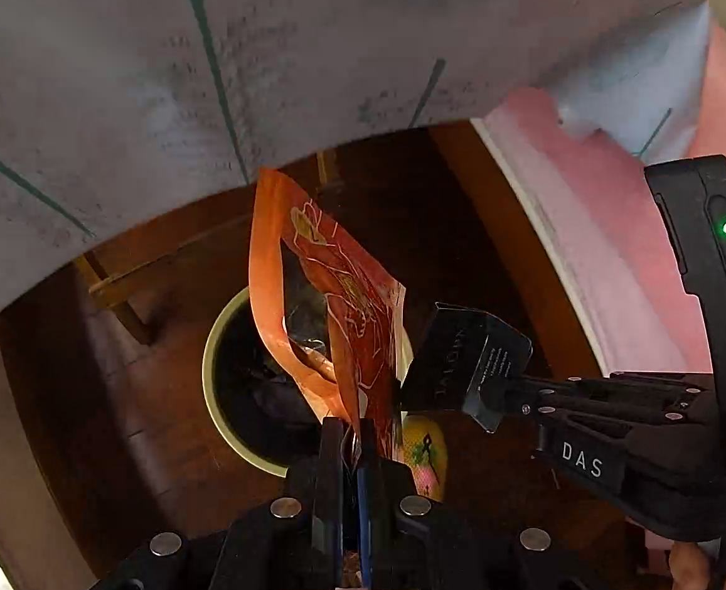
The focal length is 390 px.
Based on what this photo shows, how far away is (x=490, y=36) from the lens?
7.24 inches

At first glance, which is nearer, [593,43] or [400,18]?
[400,18]

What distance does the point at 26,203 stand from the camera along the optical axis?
0.437ft

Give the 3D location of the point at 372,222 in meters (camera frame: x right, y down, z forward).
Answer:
(0.021, -0.153, 0.814)

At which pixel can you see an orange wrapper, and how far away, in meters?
[328, 309], 0.116 meters

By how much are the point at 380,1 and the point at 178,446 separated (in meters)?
0.748

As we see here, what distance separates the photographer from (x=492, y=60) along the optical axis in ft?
0.685

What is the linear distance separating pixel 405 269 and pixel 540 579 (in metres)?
0.762

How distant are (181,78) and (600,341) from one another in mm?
533

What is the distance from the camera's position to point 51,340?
2.080 ft

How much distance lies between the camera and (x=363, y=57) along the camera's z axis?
0.171 meters

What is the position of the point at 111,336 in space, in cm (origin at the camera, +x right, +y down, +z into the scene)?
(-51.0, 7.5, 66.7)

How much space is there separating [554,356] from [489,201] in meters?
0.284

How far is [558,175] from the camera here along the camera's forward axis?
1.377ft

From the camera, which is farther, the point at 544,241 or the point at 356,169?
the point at 356,169

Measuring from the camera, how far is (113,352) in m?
0.661

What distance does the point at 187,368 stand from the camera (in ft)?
2.239

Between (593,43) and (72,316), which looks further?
(72,316)
